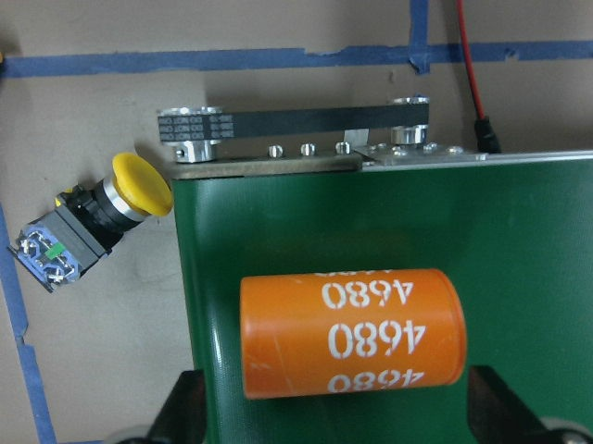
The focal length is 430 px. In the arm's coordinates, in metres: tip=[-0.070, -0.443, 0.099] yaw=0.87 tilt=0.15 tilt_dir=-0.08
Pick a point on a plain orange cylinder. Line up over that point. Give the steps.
Plain orange cylinder: pixel (345, 332)
Spot straight below the gripper: (332, 377)
Gap right in the image ≈ 0.003 m
Gap up in the image ≈ 0.021 m
Image right, in the arm's axes = (cos(yaw), sin(yaw)) = (cos(0.87), sin(0.87)) = (0.645, 0.764)
Image up, in the arm's axes = (-sin(yaw), cos(yaw)) = (-0.764, 0.645)
Move = gap right × image right + gap up × image up = 0.003 × (0.645, 0.764) + 0.021 × (-0.764, 0.645) = (-0.014, 0.016) m
Goal = tip + move = (-0.070, -0.443) + (-0.014, 0.016) = (-0.084, -0.427) m
Distance to move = √((-0.014)² + 0.016²) = 0.021 m
Lined up already (within 0.02 m)? 0.021 ≥ 0.02, so no
